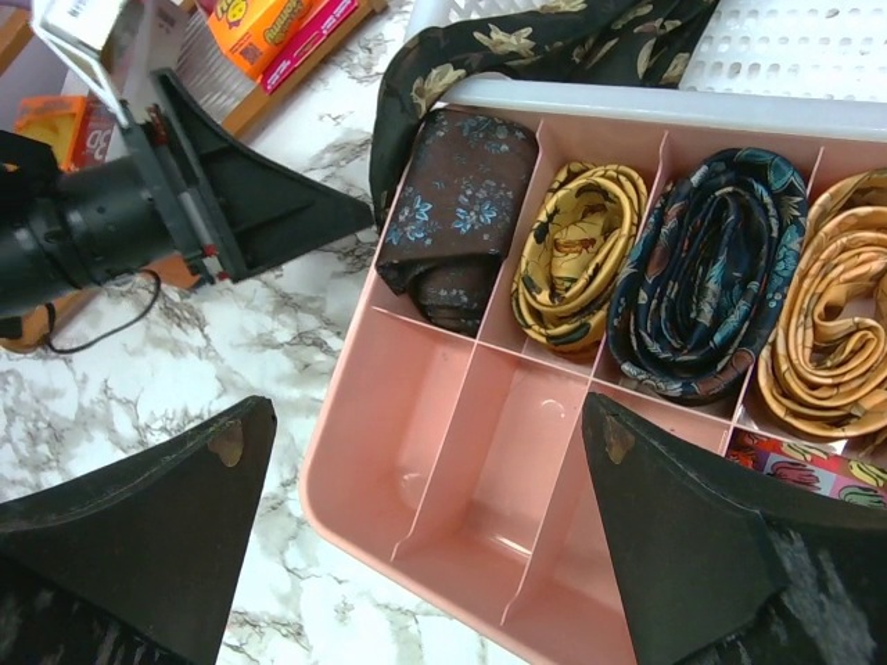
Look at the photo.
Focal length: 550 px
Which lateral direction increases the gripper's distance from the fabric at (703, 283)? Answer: Left
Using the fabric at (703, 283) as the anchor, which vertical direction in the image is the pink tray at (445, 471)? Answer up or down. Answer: Down
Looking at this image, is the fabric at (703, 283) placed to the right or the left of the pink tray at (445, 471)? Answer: Right
